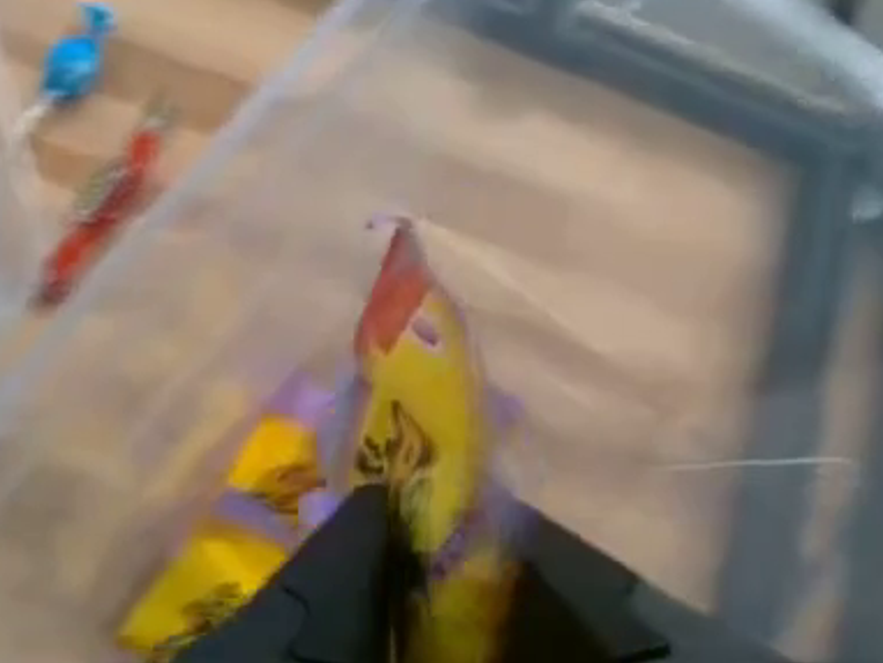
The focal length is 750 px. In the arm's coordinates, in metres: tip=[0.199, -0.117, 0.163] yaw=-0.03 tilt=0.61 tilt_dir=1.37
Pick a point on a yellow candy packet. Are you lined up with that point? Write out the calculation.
Yellow candy packet: at (410, 442)
Spot straight below the gripper: (440, 513)
Error right in the image ≈ -0.006 m
Error up in the image ≈ 0.010 m
Image right, in the arm's axes = (cos(yaw), sin(yaw)) = (cos(-0.03), sin(-0.03)) = (1.000, -0.030)
Image up, in the arm's axes = (-sin(yaw), cos(yaw)) = (0.030, 1.000)
Move = error right · image right + error up · image up = -0.006 · (1.000, -0.030) + 0.010 · (0.030, 1.000) = (-0.006, 0.010) m
New position = tip + move = (0.199, -0.117) + (-0.006, 0.010) = (0.193, -0.107) m
Distance to move = √((-0.006)² + 0.010²) = 0.012 m
Lined up (within 0.02 m)? 0.012 < 0.02, so yes
